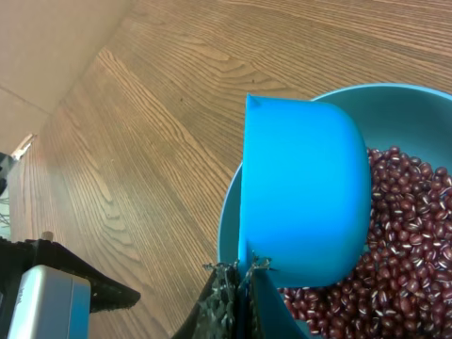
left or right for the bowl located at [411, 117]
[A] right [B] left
A
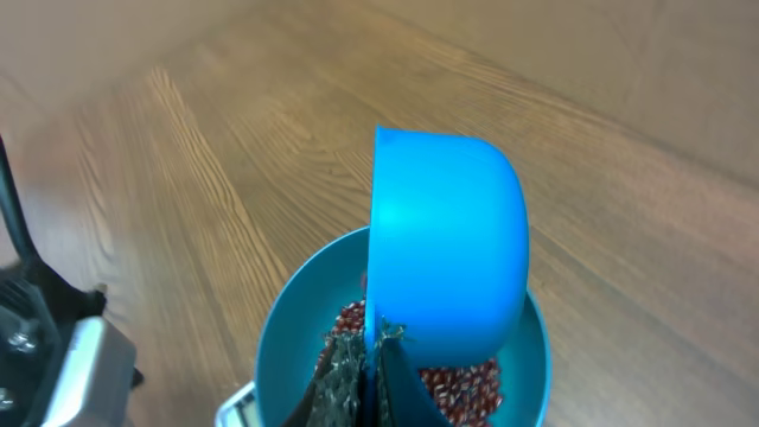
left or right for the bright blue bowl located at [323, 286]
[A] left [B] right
A
